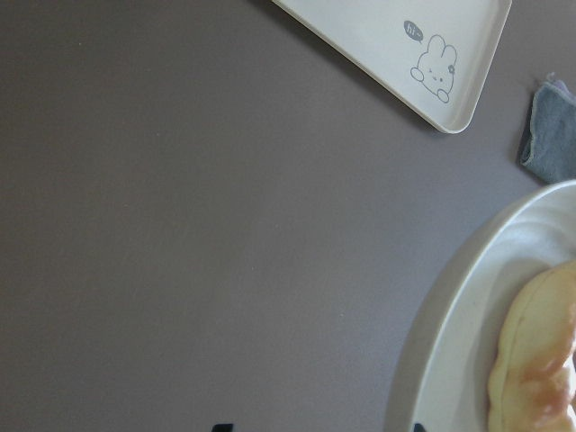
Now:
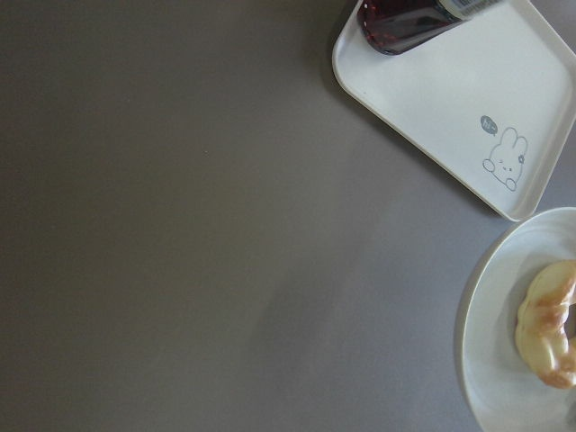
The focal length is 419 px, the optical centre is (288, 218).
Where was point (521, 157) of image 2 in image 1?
[451, 66]
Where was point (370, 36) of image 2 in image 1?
out of view
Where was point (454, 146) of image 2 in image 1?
[377, 51]
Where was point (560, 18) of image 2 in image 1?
out of view
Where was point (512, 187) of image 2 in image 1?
[445, 99]
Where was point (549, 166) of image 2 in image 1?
[481, 77]
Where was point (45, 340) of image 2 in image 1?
out of view
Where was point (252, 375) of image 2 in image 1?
[165, 309]
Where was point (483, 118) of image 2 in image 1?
[407, 23]
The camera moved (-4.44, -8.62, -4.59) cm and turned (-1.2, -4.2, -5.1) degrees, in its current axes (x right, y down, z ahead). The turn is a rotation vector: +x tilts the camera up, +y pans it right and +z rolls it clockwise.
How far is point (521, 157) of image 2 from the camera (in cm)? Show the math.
In image 1: (451, 66)
Lens distortion: small
Without the rotation = (451, 66) rotated by (1.2, 4.2, 5.1) degrees = (503, 68)
Disparity in y = 68 - 157 = -89 px
Pixels from centre = 68 - 218 = -150 px
Depth = (focal length · move down - pixels from centre · move ahead) / disparity = (419 · (-8.62) - (-150) · (-4.59)) / (-89) = (-3611.78 - 688.5) / (-89) = -4300.28 / (-89) = 48.3 cm
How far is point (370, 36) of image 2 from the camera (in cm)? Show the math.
In image 1: out of view, so can't triangulate
Estimated depth ≈ 38.7 cm
